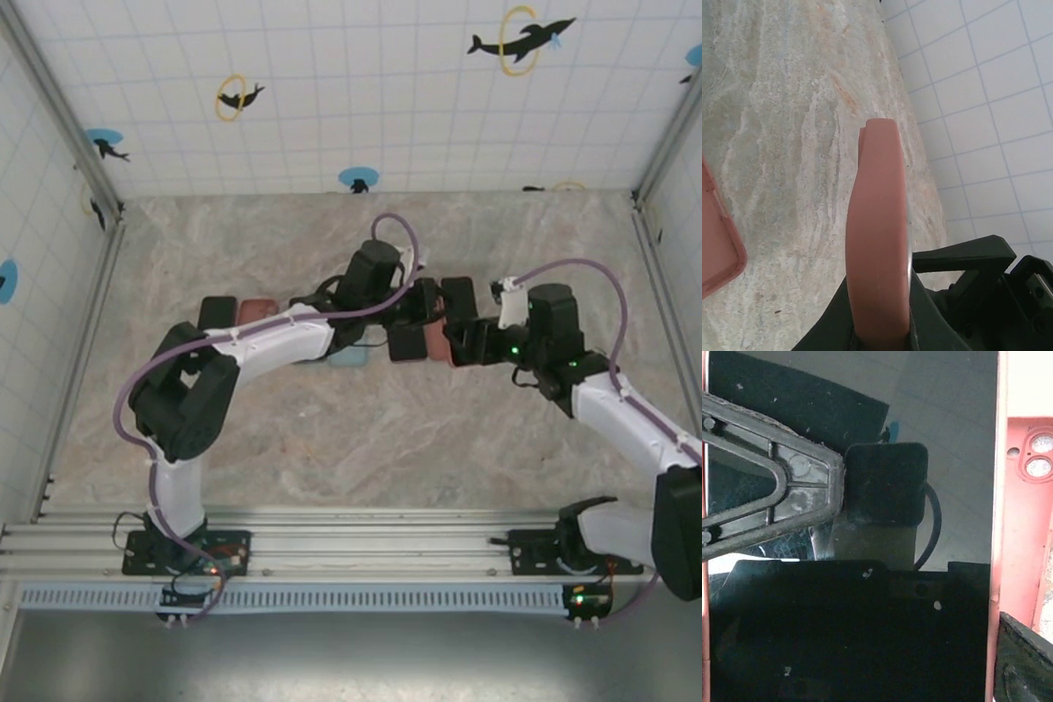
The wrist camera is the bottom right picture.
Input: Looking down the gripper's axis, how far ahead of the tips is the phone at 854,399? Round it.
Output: approximately 2 centimeters
